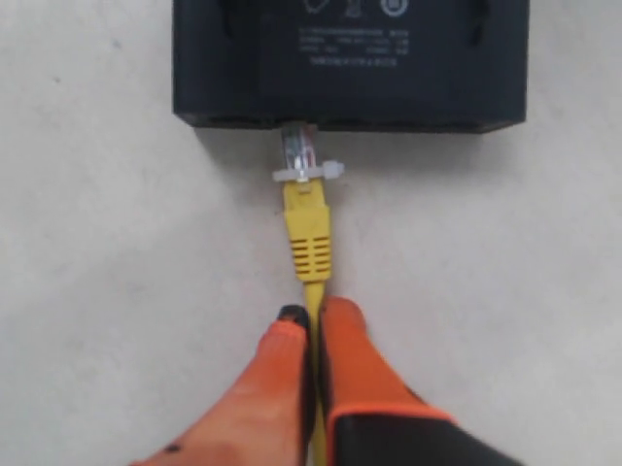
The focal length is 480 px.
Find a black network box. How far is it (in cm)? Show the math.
Location: (353, 65)
Opposite edges: (174, 66), (526, 66)
Apparent size = 526 - 174 = 352 px
Actual size ≈ 8.2 cm
Distance from the camera = focal length × actual size / apparent size = 480 × 8.2 / 352 = 11.2 cm
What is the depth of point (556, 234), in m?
0.144
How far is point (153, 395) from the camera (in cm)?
13.7
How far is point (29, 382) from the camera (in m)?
0.135
